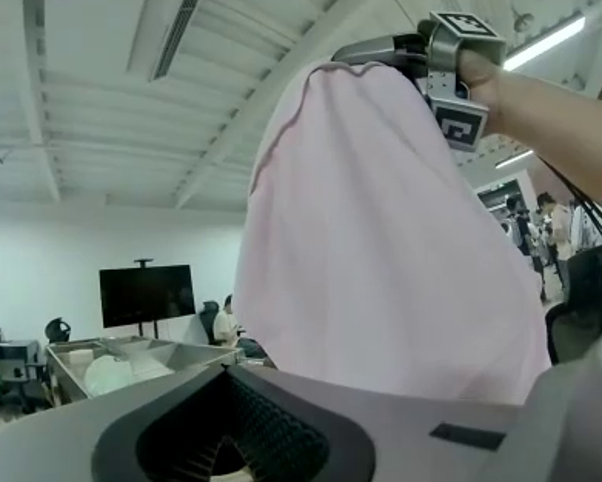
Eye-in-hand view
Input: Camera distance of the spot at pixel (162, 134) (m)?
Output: About 1.969 m.
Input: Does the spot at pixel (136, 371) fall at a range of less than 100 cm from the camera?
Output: Yes.
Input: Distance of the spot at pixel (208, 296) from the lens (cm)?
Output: About 343.5 cm.
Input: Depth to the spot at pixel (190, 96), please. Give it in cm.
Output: About 165.7 cm.
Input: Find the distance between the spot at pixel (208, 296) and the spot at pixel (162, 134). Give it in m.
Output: About 2.508 m.
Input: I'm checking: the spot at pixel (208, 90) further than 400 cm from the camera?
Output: No.
